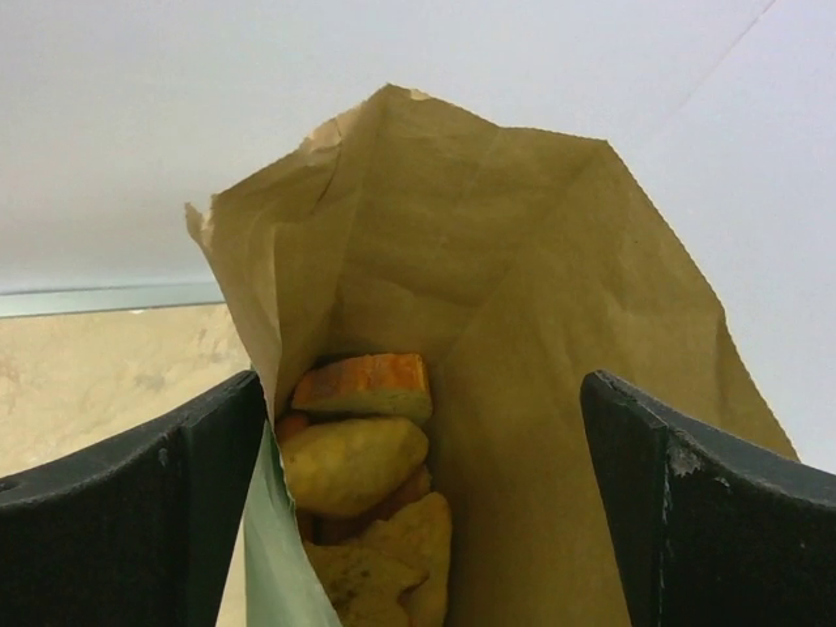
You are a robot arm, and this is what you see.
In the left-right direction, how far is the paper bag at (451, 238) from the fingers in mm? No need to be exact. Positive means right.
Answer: +12
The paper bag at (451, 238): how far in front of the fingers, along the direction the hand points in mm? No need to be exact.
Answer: 108
